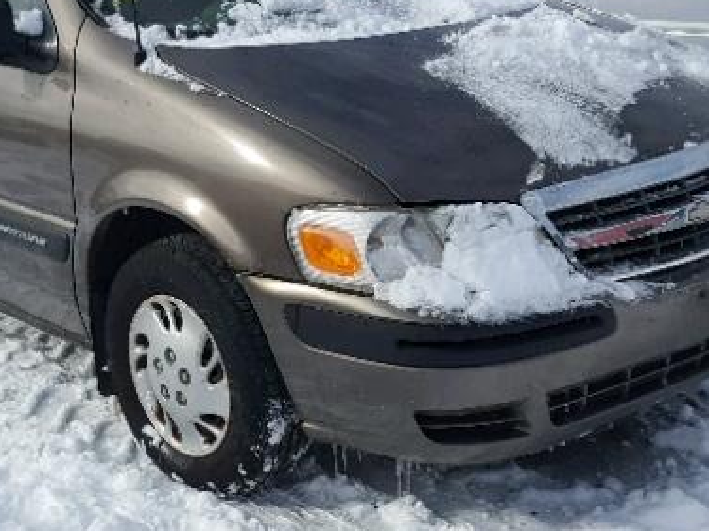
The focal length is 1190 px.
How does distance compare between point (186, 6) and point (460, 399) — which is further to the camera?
point (186, 6)

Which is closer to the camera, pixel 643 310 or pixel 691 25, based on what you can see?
pixel 643 310

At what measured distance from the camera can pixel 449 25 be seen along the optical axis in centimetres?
350

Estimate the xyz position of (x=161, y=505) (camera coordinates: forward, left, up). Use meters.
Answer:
(3.17, 0.52, -0.64)

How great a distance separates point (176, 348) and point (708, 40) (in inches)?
183

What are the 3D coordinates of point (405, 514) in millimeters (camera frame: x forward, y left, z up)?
(3117, -131, -646)

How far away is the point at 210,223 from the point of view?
2893 millimetres

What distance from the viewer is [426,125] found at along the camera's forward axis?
2.87 m

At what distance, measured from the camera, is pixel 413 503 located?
10.4ft

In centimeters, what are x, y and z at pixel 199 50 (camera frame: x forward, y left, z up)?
(314, 41, 57)

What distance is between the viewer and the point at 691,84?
3374 millimetres

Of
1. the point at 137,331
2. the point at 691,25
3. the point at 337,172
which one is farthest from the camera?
the point at 691,25

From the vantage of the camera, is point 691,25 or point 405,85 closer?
point 405,85

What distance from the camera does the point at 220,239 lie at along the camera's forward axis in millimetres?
2883

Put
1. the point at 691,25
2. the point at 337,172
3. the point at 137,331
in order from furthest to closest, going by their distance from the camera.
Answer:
the point at 691,25 → the point at 137,331 → the point at 337,172

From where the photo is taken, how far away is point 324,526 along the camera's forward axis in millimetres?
3101

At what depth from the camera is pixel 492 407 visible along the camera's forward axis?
277cm

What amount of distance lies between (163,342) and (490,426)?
2.99 feet

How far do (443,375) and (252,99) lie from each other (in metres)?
0.82

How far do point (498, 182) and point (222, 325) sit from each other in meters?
0.76

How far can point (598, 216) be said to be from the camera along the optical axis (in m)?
2.85

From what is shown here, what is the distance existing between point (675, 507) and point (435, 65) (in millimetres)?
1287

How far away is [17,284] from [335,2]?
1.30 metres
